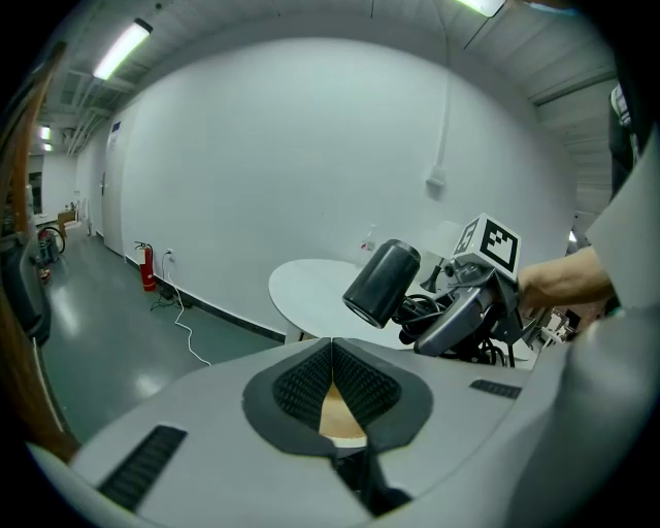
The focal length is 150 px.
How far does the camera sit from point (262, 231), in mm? approximately 869 mm
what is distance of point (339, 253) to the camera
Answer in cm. approximately 86.1 cm
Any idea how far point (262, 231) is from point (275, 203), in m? approximately 0.183 m
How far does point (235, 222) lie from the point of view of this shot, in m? approximately 0.868 m
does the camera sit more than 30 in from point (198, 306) yes
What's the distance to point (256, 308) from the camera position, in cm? approximately 104.6 cm
